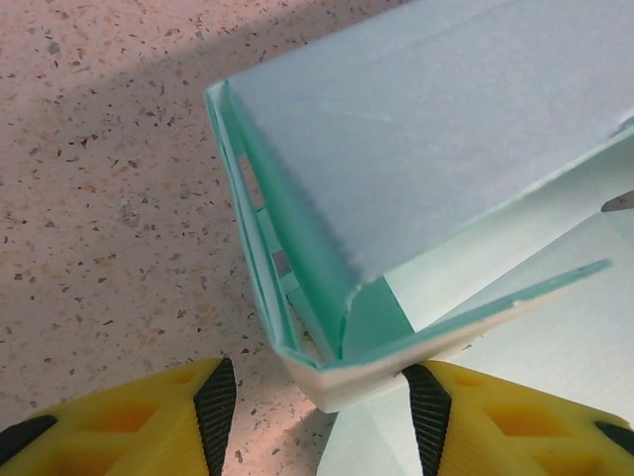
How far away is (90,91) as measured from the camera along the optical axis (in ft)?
0.477

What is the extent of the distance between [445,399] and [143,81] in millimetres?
152

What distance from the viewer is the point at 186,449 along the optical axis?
0.064m

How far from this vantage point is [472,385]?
2.94 inches

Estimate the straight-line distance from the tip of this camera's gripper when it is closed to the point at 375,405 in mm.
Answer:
64

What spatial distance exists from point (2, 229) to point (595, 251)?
0.781 feet

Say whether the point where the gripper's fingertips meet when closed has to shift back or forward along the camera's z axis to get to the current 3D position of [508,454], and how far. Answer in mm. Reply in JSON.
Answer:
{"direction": "back", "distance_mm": 40}

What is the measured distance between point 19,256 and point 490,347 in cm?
17.9

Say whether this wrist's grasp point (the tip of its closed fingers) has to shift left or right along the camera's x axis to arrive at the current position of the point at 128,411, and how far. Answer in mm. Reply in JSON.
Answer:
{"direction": "left", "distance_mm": 36}

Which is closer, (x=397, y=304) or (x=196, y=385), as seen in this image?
(x=196, y=385)

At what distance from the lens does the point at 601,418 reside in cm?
6.2

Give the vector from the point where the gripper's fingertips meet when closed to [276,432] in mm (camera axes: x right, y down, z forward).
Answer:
(-16, 36, 44)

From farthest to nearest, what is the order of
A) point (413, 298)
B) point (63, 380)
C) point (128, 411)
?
point (413, 298) → point (63, 380) → point (128, 411)

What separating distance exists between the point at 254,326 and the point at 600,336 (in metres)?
0.148

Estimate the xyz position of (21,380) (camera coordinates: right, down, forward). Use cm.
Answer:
(-9.6, 4.7, 12.4)

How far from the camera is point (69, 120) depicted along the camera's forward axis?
142 mm

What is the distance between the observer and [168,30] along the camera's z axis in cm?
15.6

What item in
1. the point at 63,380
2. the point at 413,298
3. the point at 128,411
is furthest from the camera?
the point at 413,298

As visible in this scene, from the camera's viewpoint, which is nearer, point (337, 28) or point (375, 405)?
point (375, 405)

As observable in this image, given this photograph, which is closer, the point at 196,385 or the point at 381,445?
the point at 196,385

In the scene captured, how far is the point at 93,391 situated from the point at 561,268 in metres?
0.191

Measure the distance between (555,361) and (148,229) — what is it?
17.1cm

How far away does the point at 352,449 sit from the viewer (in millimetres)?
141

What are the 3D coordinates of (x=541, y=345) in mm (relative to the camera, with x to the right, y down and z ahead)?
(94, 45, 160)

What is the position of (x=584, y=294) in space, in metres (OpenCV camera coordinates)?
(0.118, 0.025, 0.168)

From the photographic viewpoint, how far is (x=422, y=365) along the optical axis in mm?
86

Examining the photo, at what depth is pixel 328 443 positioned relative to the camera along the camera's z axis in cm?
14.0
